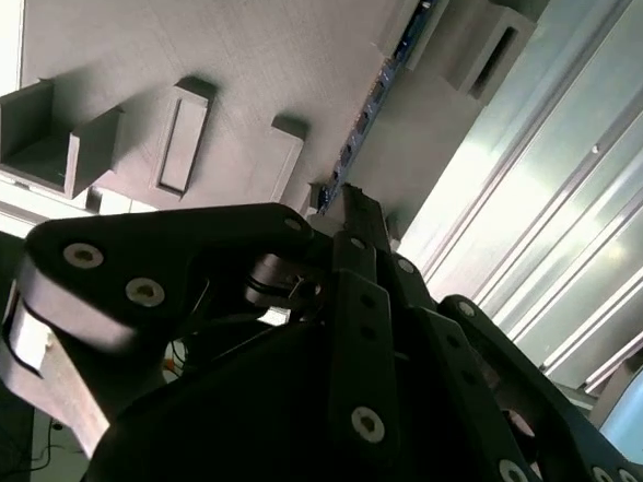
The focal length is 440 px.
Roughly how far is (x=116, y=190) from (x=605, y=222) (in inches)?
10.79

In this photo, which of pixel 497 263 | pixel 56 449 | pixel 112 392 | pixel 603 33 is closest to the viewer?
pixel 112 392

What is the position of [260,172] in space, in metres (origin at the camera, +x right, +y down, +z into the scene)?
(-0.030, -0.035, 0.219)

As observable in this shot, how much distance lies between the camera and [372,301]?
98 millimetres

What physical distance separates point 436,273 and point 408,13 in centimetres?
15.1

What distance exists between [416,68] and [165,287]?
164 mm

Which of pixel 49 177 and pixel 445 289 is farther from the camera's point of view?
pixel 445 289

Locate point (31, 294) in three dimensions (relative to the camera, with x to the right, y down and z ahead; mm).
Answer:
(-49, 9, 73)

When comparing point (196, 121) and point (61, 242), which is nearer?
point (61, 242)

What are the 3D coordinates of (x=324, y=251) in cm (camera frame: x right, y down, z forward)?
(0.1, 0.3, 12.3)

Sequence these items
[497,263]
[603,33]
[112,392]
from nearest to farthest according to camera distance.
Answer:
1. [112,392]
2. [603,33]
3. [497,263]

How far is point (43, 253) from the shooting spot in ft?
0.24

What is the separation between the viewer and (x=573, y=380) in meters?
0.31

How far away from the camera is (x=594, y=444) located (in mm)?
90

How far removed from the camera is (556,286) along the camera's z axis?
0.27m

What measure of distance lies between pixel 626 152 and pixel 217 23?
21.1 cm

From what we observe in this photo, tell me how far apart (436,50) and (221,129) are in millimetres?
108

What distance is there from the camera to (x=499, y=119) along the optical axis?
21.4 cm

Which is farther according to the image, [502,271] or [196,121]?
[502,271]

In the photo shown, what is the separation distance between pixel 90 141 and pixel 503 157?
0.20 meters

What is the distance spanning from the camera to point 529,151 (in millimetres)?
222

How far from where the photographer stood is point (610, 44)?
195mm

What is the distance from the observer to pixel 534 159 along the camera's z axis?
22.4 cm
